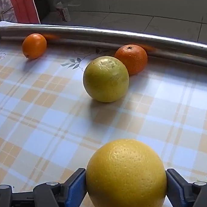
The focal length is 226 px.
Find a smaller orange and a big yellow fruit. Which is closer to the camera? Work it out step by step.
Smaller orange: pixel (34, 45), depth ≈ 28.9 cm
Big yellow fruit: pixel (126, 185), depth ≈ 11.4 cm
Depths: 11.4 < 28.9
Closer: big yellow fruit
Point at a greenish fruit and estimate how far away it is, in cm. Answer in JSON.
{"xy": [106, 79], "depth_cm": 21.4}
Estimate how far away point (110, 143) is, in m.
0.133
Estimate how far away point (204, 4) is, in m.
1.085
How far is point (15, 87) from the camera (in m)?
0.276
